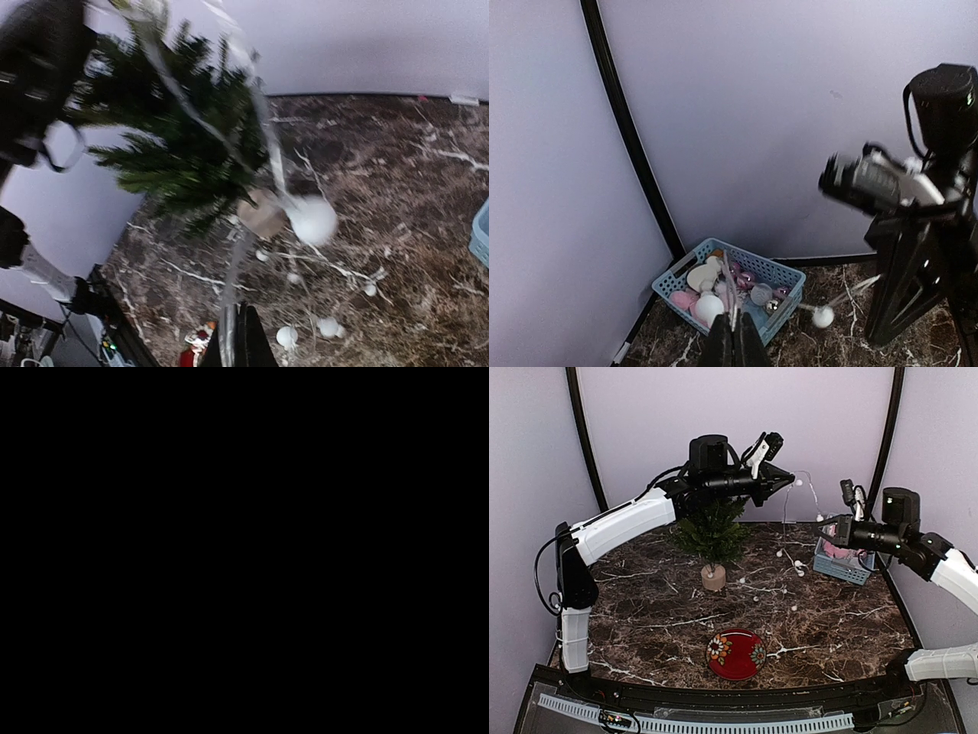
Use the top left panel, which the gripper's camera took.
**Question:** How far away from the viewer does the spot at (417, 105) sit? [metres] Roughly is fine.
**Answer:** 0.42 m

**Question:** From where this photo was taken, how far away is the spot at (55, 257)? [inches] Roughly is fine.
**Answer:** 27 in

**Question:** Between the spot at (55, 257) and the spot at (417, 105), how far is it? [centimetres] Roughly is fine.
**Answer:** 105 cm

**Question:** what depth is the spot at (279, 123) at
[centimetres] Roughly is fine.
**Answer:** 63 cm

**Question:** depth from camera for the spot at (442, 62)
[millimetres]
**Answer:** 351 mm

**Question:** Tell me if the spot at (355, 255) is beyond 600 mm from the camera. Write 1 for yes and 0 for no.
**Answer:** 0

